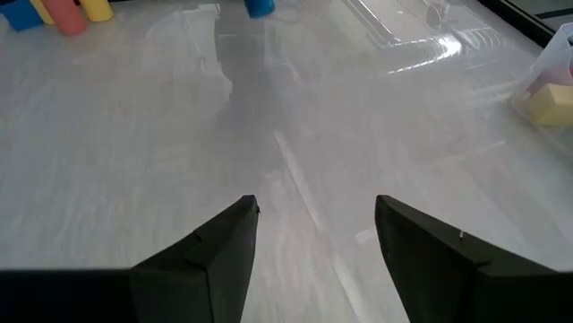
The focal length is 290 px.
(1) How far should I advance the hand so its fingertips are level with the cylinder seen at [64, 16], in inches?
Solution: 10 inches
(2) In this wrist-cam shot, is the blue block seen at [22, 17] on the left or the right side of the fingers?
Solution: left
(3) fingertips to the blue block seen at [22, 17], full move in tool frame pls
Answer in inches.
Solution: 13 inches left, 4 inches up and 11 inches forward
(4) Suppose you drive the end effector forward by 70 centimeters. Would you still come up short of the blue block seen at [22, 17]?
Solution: no
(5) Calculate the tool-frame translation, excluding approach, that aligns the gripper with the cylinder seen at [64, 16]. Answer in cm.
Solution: 26 centimeters left and 9 centimeters up
